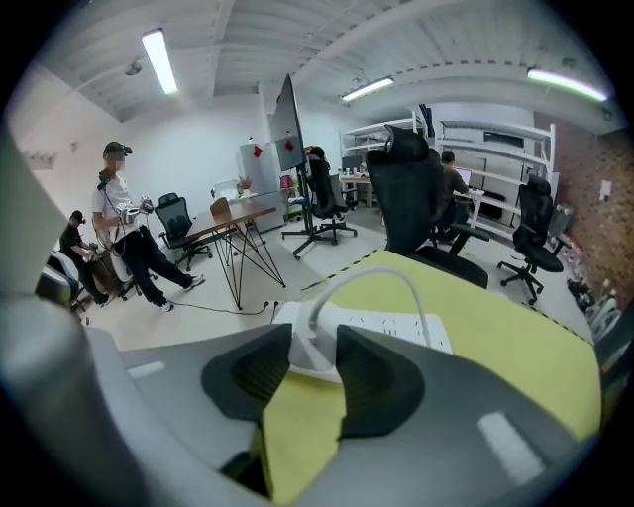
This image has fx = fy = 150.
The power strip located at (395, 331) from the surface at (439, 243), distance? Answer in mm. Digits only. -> 2099
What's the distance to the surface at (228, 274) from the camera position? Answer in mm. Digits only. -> 1597
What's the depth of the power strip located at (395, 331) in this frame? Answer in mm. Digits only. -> 154
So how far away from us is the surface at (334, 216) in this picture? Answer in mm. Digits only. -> 2119
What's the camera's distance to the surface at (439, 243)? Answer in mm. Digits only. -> 1608
